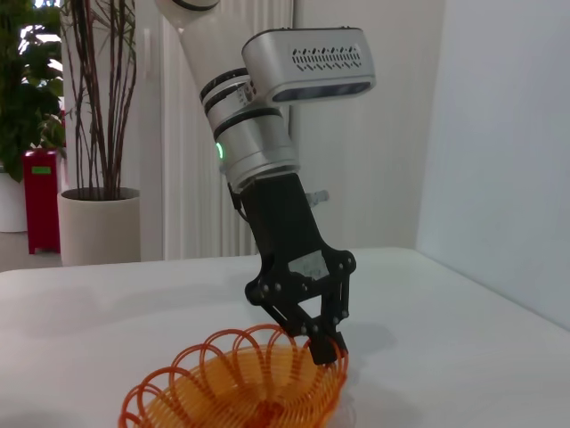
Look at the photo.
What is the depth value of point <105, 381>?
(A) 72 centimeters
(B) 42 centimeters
B
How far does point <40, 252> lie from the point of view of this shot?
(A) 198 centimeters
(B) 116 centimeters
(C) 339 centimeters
C
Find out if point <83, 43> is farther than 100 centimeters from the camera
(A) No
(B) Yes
B
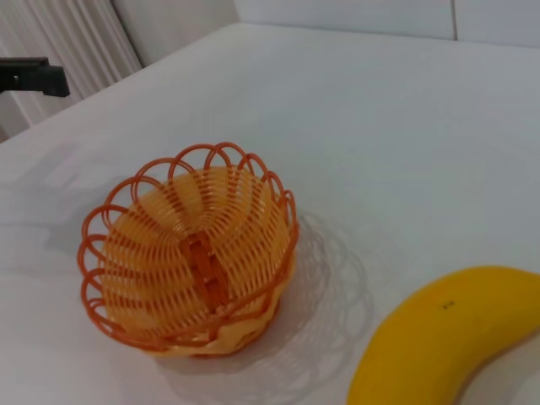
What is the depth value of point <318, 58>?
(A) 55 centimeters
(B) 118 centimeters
A
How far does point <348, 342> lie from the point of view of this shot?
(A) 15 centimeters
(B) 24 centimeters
B
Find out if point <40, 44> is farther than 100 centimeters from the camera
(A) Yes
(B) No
A
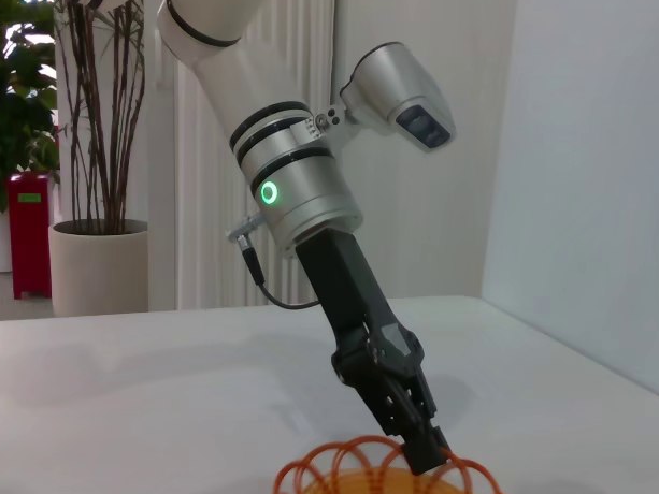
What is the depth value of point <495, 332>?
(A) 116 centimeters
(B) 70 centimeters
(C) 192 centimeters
B
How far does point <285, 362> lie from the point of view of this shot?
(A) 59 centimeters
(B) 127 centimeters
A
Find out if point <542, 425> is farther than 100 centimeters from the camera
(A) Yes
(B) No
B
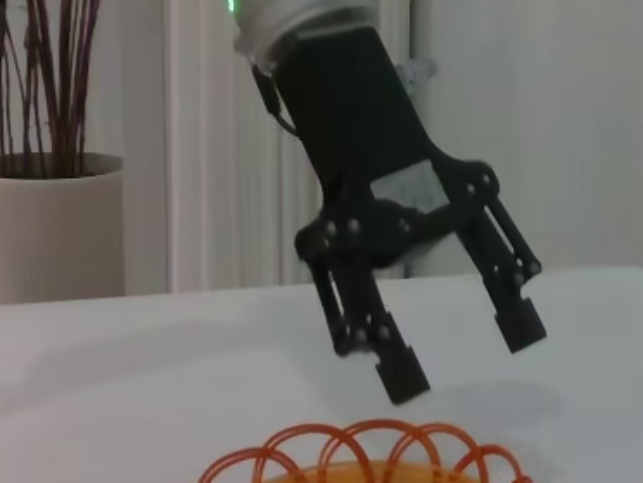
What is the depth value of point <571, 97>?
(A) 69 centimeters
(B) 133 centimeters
B
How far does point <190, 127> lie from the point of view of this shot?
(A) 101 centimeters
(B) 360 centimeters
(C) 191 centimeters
C
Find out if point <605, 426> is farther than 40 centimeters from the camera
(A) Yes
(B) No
A
